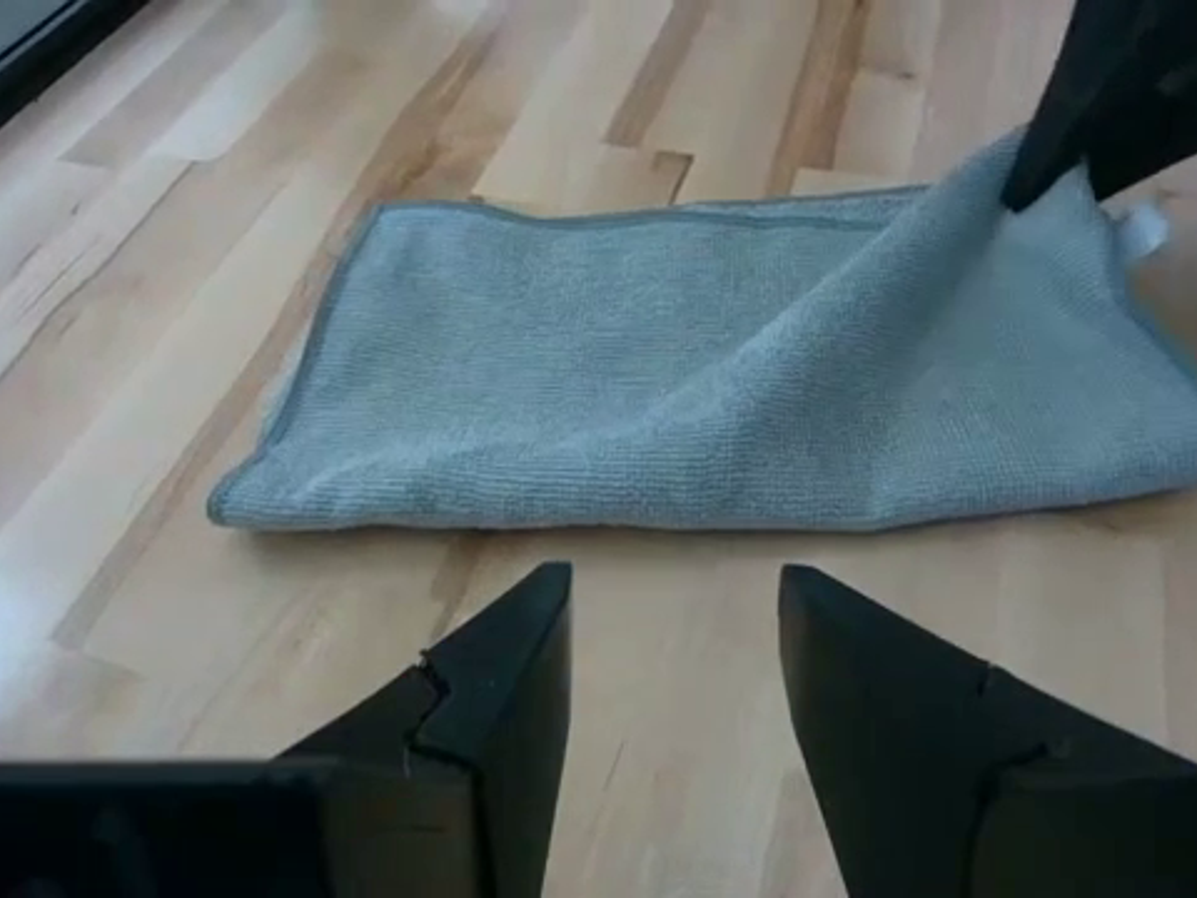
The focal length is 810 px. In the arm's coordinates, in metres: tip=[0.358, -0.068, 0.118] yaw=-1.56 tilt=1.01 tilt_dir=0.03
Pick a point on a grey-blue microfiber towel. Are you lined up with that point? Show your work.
Grey-blue microfiber towel: at (864, 360)
Where the gripper would land if it went straight down: (662, 814)
Gap right in the picture ≈ 0.072 m
Gap up in the picture ≈ 0.136 m
Picture right, in the arm's axes = (cos(yaw), sin(yaw)) = (cos(-1.56), sin(-1.56)) = (0.011, -1.000)
Picture up, in the arm's axes = (-sin(yaw), cos(yaw)) = (1.000, 0.011)
Move = gap right × picture right + gap up × picture up = 0.072 × (0.011, -1.000) + 0.136 × (1.000, 0.011) = (0.137, -0.071) m
Goal = tip + move = (0.358, -0.068) + (0.137, -0.071) = (0.495, -0.139) m
Length of the move = √(0.137² + (-0.071)²) = 0.154 m
Lined up (within 0.02 m)? 0.154 ≥ 0.02, so no
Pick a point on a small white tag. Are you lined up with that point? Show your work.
Small white tag: at (1140, 225)
Where the gripper would land if it went straight down: (662, 814)
Gap right in the picture ≈ 0.178 m
Gap up in the picture ≈ 0.187 m
Picture right, in the arm's axes = (cos(yaw), sin(yaw)) = (cos(-1.56), sin(-1.56)) = (0.011, -1.000)
Picture up, in the arm's axes = (-sin(yaw), cos(yaw)) = (1.000, 0.011)
Move = gap right × picture right + gap up × picture up = 0.178 × (0.011, -1.000) + 0.187 × (1.000, 0.011) = (0.189, -0.176) m
Goal = tip + move = (0.358, -0.068) + (0.189, -0.176) = (0.547, -0.244) m
Length of the move = √(0.189² + (-0.176)²) = 0.258 m
Lined up (within 0.02 m)? 0.258 ≥ 0.02, so no
